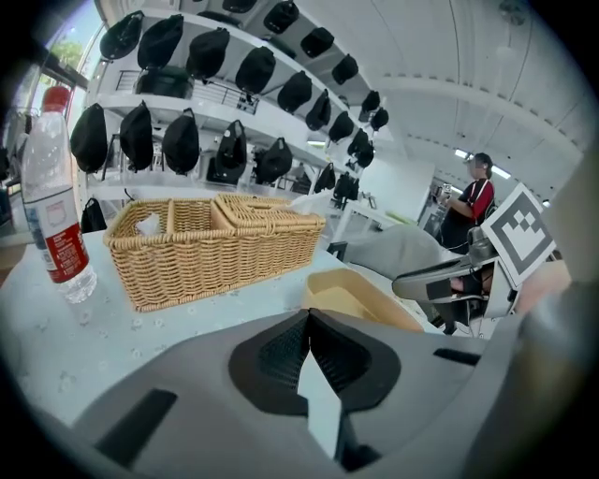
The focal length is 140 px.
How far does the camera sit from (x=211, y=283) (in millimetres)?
151

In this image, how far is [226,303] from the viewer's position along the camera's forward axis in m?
0.158

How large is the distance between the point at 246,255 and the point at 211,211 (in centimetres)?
10.7

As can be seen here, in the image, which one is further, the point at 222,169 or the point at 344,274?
the point at 222,169

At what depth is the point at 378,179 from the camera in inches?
157.43

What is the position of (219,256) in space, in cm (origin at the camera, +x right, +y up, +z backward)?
(-9.4, -1.9, -14.4)

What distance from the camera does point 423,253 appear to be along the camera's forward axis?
52.1cm

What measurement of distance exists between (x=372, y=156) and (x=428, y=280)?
149.2 centimetres

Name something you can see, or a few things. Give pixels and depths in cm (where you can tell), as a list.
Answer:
- container [360, 297]: 22.3 cm
- person [473, 192]

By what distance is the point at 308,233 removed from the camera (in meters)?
0.238

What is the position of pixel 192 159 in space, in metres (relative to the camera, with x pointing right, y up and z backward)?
(-0.453, 0.329, -0.442)

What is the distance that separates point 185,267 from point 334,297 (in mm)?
211

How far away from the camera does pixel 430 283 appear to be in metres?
0.123

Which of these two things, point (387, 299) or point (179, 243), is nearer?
point (179, 243)

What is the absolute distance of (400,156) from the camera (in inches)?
135.87

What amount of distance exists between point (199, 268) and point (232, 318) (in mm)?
69

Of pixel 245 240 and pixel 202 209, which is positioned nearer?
pixel 245 240

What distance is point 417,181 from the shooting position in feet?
11.069
